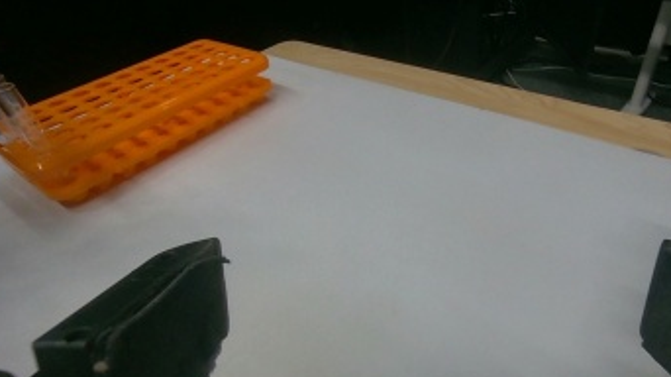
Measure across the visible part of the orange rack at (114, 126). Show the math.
Real size ≈ 23.9 cm
Edge pixels: (20, 172), (262, 55)
Size in pixels = √((262 - 20)² + (172 - 55)²) = 269 px
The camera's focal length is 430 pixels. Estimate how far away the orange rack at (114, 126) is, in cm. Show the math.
Depth = focal length · real size / size in pixels = 430 · 23.9 / 269 = 38.2 cm
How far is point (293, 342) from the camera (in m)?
0.246
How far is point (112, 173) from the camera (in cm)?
36.5
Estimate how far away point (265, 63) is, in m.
0.448
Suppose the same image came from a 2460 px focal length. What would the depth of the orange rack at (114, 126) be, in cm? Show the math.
Depth = focal length · real size / size in pixels = 2460 · 23.9 / 269 = 218.6 cm
